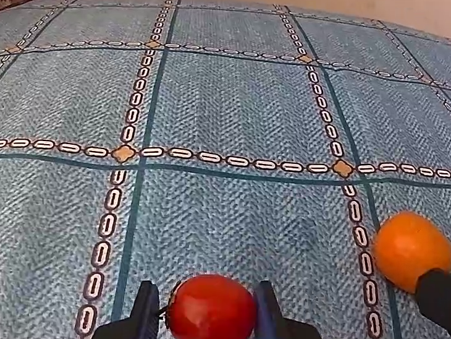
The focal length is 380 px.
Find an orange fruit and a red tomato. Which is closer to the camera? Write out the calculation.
Orange fruit: pixel (411, 246), depth: about 15.1 cm
Red tomato: pixel (208, 313), depth: about 10.8 cm
Depths: 10.8 < 15.1
Closer: red tomato
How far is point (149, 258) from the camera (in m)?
0.17
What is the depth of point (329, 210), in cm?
19.5
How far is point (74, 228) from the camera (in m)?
0.18
